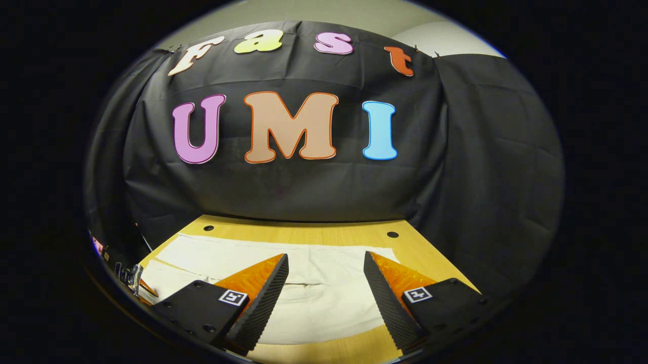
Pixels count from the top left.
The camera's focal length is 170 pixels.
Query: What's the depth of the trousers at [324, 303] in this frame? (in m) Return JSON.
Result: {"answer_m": 0.273}
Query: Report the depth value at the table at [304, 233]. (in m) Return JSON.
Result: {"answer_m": 0.590}
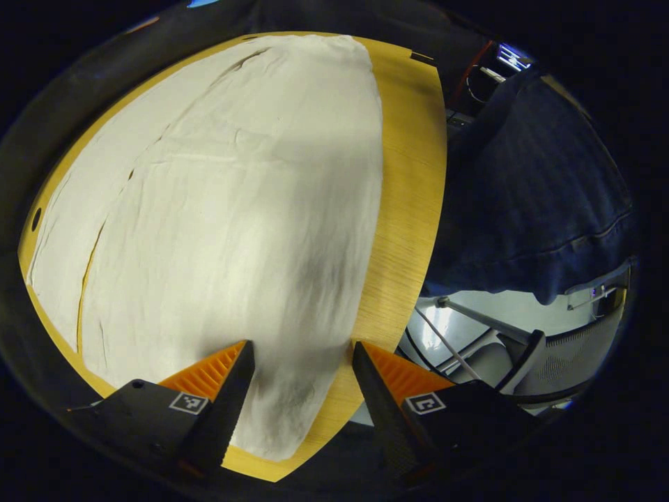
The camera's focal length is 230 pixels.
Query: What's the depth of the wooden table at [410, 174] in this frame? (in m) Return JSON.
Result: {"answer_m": 0.155}
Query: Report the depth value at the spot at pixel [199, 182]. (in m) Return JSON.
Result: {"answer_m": 0.138}
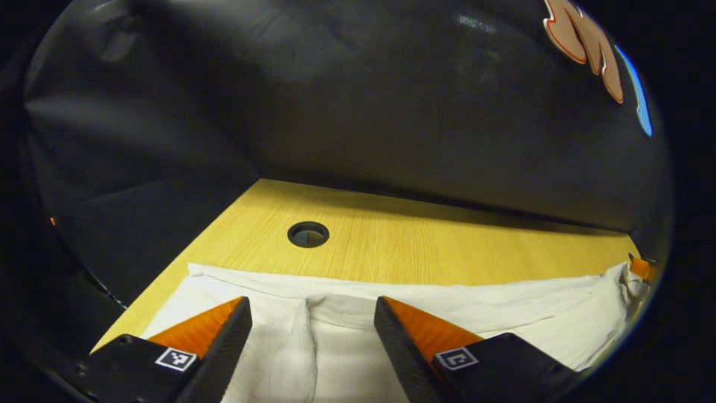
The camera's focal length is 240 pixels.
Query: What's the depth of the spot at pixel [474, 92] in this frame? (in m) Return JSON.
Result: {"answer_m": 0.209}
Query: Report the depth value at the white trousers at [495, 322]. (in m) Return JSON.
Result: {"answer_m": 0.183}
